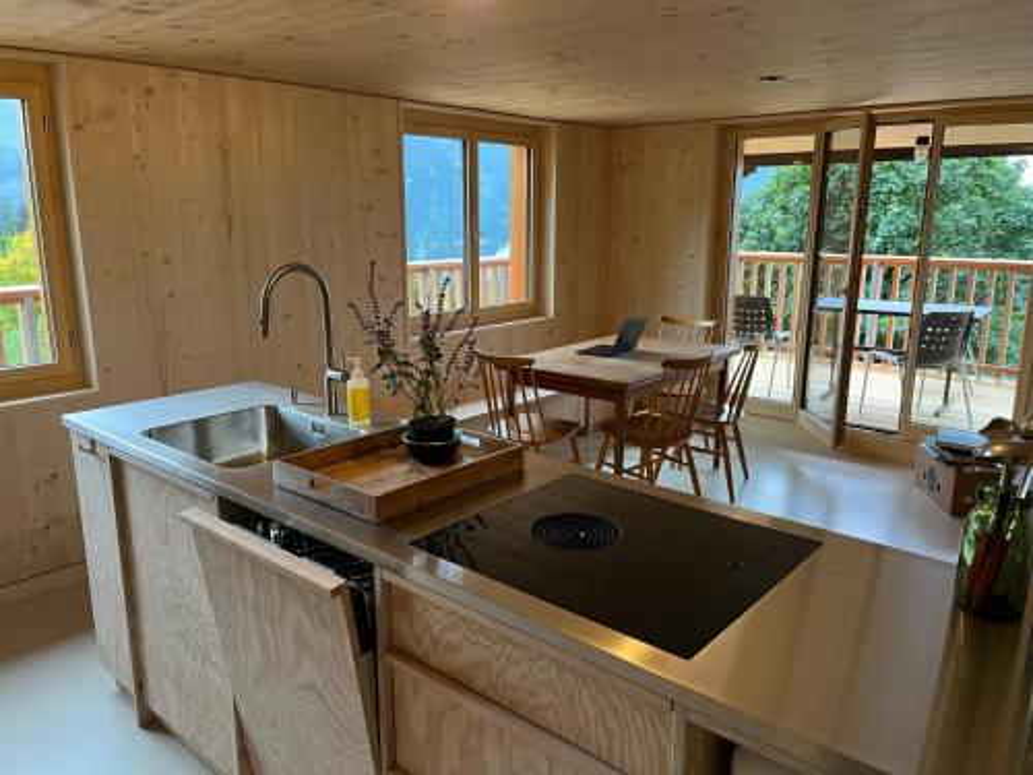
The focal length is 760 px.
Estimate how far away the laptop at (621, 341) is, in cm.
421.9
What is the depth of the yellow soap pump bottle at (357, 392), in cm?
214.1
